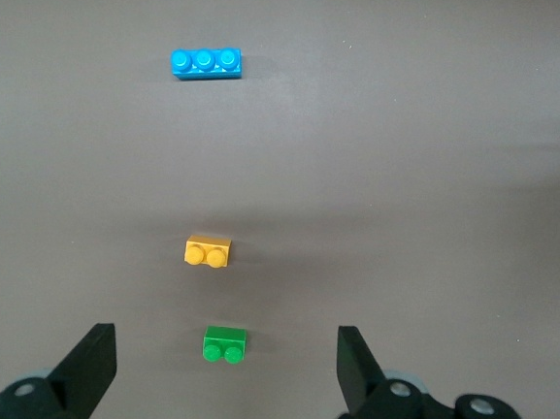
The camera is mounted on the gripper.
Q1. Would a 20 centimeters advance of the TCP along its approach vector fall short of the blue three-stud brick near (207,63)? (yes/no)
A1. Yes

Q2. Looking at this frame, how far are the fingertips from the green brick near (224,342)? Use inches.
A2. 17.2 inches

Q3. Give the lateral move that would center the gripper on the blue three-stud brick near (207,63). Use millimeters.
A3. Left by 52 millimeters

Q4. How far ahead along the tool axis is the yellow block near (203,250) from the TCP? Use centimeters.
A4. 37.5 centimeters

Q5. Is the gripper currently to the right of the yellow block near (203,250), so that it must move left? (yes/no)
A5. Yes

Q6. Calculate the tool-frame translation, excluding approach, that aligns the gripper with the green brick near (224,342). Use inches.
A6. Left by 1.3 inches / down by 7.9 inches

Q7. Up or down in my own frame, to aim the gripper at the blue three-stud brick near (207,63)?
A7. Up

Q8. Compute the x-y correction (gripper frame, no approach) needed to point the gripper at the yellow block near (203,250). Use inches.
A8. Left by 2.4 inches / down by 2.2 inches

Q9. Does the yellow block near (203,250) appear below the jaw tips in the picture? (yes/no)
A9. No

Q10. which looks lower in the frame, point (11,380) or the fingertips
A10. Point (11,380)

